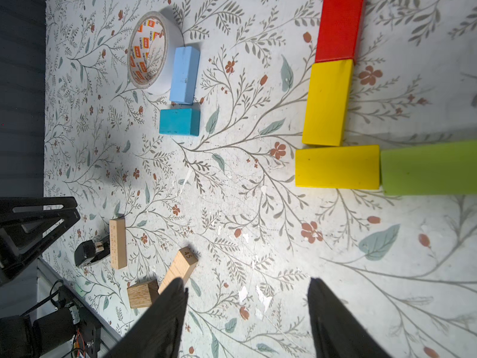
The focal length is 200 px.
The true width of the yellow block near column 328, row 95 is 3.1 cm.
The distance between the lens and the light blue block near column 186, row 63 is 24.4 cm.
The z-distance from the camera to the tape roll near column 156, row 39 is 29.9 cm.
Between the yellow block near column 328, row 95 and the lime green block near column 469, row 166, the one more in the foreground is the lime green block.
